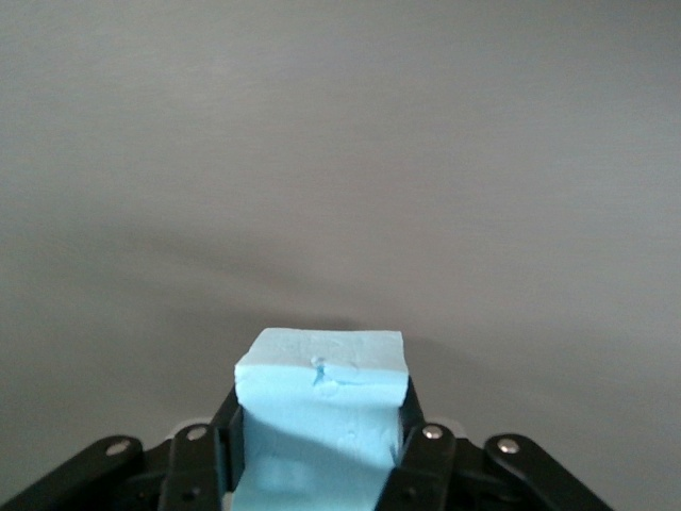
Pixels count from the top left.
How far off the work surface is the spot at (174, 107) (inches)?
Its height is 0.0 inches.
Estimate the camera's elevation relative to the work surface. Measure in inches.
It's 8.6 inches up.
